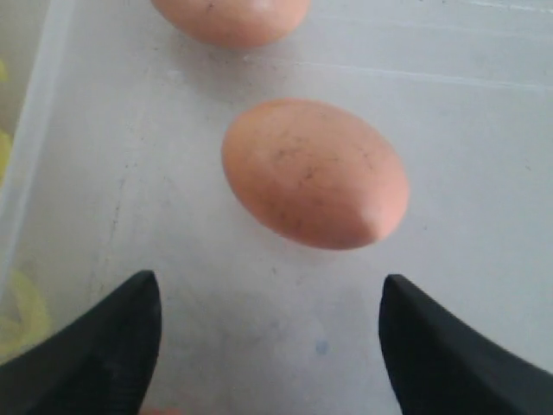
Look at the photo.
Need to know: does aligning with the brown egg seen at (229, 23) require a leftward move of the jaws? Yes or no?
Answer: Yes
What's the approach-axis offset to the brown egg seen at (229, 23) from the fingertips, in cm? No need to be exact.
Answer: 5
